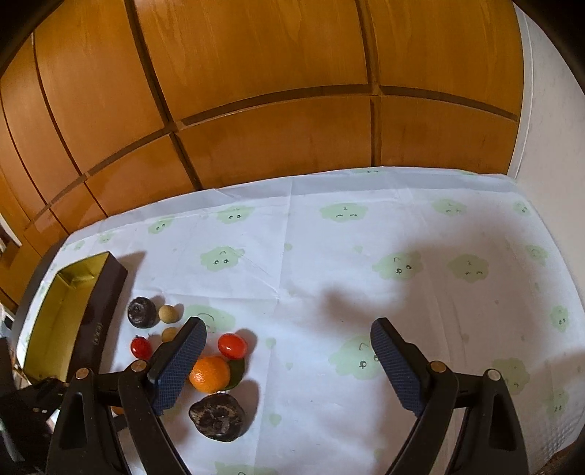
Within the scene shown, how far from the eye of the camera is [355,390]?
0.564 feet

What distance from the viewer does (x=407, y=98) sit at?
285 mm

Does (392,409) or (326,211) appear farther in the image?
(326,211)

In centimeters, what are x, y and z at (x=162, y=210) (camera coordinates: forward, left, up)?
(43.9, 28.0, 9.9)

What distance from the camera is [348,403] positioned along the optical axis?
16.5 centimetres

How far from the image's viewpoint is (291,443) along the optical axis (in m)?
0.147

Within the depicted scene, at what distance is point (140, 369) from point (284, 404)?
0.509 feet

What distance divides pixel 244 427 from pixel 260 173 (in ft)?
1.413

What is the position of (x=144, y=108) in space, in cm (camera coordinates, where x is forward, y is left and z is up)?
(31.3, 29.1, 29.7)

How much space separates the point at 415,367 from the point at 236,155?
0.445m

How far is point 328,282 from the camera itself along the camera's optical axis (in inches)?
10.07

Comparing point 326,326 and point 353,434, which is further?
point 326,326

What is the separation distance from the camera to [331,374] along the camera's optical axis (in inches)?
7.36

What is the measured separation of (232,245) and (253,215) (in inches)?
2.69

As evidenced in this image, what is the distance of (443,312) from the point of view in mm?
199

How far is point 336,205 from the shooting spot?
0.341 m

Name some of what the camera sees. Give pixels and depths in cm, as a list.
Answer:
- dark fruit (218, 417): 14.7 cm
- tomato (232, 345): 20.4 cm

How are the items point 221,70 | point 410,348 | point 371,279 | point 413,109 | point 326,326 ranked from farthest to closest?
point 413,109, point 221,70, point 371,279, point 326,326, point 410,348
